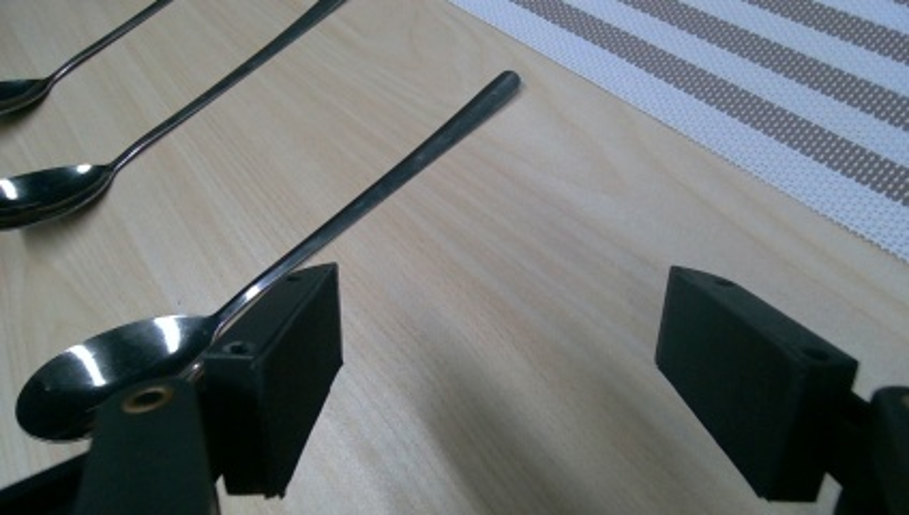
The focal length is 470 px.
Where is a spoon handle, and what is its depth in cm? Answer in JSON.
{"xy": [496, 93], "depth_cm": 16.8}
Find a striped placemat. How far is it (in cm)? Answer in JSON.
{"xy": [770, 78], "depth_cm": 14.9}
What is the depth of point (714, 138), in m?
0.144
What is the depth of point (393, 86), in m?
0.182
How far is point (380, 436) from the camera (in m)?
0.126
